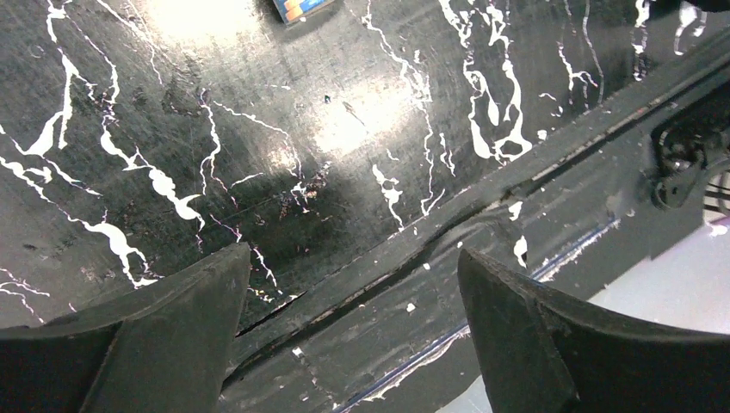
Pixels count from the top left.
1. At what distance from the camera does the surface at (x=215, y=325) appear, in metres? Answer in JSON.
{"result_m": 0.115}
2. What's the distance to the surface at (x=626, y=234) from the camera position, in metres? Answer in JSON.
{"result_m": 0.295}
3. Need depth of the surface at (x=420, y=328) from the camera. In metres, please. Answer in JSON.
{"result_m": 0.253}
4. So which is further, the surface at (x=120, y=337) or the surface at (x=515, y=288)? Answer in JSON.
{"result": "surface at (x=515, y=288)"}
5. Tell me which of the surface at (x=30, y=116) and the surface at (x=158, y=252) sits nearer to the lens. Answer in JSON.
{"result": "surface at (x=30, y=116)"}
